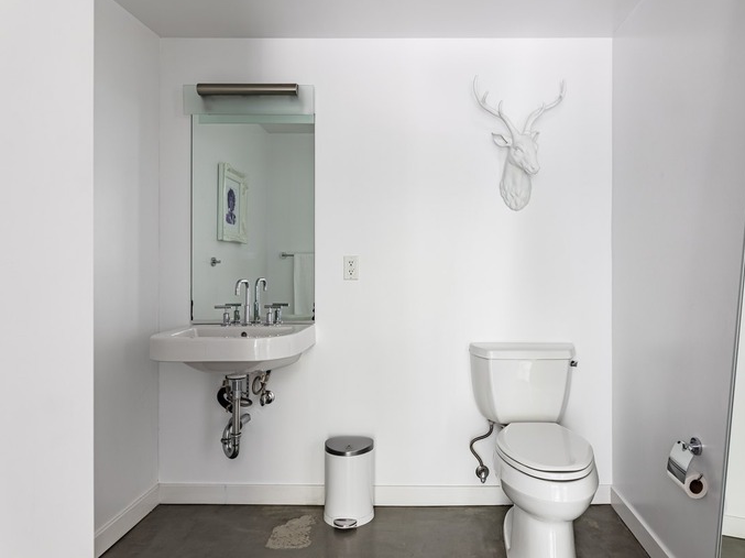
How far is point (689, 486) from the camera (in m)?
1.58
